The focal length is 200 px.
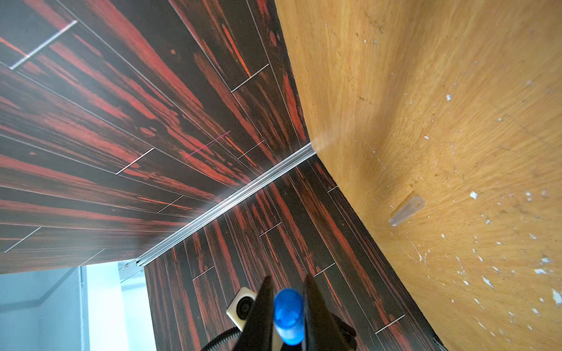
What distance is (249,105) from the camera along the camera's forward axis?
1.714 feet

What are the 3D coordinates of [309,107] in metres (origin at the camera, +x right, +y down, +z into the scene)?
(0.064, -0.158, 0.505)

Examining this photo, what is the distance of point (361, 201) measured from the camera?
1.720ft

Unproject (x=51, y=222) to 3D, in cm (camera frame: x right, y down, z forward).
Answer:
(-58.6, 11.4, 49.2)

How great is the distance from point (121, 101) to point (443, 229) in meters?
0.53

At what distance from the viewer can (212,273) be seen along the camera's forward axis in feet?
2.77

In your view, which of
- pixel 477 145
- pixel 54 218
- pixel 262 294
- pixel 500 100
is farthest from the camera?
pixel 54 218

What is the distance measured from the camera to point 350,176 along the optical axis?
48.3 centimetres

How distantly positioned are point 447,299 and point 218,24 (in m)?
0.59

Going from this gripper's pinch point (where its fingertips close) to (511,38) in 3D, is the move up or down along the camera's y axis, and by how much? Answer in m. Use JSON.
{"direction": "up", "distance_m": 0.109}

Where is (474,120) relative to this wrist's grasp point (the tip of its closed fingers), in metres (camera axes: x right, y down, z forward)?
(0.122, -0.083, 0.031)

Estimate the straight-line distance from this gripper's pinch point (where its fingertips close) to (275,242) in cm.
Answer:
75.0

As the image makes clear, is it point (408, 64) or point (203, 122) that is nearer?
point (408, 64)

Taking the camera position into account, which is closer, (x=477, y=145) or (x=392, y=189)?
(x=477, y=145)

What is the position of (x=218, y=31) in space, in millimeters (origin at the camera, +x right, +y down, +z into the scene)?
(-120, -240, 354)

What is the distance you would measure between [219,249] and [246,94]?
2.148ft

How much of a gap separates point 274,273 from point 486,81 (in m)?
0.80

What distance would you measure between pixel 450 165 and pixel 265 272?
75.8 cm

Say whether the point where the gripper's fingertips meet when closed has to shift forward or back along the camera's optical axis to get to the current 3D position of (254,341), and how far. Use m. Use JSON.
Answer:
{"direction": "back", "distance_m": 0.035}

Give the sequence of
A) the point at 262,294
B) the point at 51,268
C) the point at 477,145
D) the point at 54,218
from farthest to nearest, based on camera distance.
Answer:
1. the point at 51,268
2. the point at 54,218
3. the point at 477,145
4. the point at 262,294

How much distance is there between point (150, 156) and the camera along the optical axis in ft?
1.60

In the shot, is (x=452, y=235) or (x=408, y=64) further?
(x=452, y=235)

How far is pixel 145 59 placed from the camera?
32.8 centimetres

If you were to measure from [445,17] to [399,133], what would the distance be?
0.11 meters

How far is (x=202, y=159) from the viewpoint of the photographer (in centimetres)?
59.5

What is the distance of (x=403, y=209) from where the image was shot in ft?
0.96

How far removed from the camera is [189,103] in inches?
16.90
